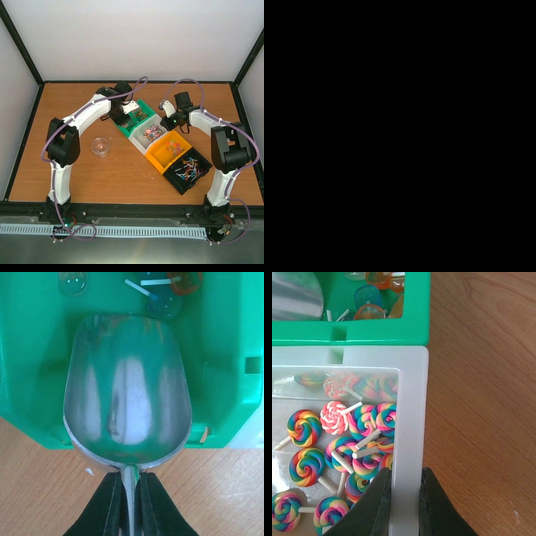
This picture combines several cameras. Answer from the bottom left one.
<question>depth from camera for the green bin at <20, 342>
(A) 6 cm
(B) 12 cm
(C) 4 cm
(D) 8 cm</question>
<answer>(B) 12 cm</answer>
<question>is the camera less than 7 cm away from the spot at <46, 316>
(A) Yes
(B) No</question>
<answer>(B) No</answer>
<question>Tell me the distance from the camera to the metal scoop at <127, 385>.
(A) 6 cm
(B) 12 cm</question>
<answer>(B) 12 cm</answer>
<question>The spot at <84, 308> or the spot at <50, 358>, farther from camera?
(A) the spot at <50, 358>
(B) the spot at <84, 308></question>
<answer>(B) the spot at <84, 308></answer>
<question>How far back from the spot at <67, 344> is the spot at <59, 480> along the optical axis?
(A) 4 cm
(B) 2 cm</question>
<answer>(A) 4 cm</answer>
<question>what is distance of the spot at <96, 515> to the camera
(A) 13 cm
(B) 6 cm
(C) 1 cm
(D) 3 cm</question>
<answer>(B) 6 cm</answer>
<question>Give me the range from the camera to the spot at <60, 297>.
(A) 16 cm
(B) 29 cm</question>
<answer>(A) 16 cm</answer>
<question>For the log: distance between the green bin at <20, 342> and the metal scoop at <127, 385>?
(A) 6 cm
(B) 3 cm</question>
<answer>(A) 6 cm</answer>
